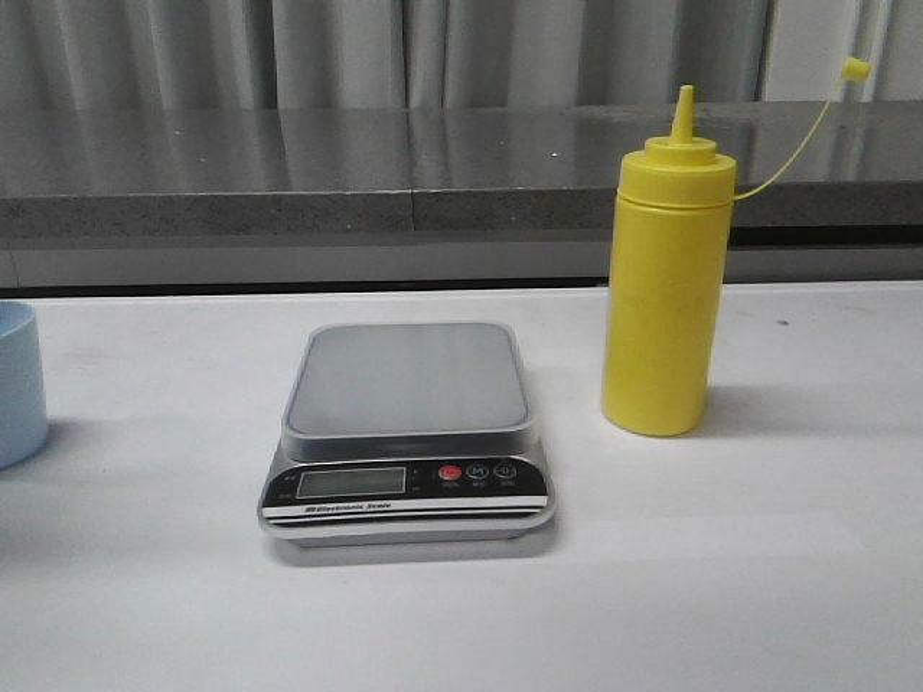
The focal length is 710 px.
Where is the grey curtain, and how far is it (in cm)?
(56, 55), 126.7 cm
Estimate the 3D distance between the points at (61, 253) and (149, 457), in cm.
34.1
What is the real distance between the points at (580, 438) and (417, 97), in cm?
92.1
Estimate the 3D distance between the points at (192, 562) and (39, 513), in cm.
10.1
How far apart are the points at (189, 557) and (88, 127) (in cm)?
115.0
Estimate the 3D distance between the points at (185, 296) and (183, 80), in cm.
71.2
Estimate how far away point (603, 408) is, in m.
0.456
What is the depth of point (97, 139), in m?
1.233
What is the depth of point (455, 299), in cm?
64.3
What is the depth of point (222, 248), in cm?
66.2
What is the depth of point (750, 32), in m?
1.175
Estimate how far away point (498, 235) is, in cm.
66.4
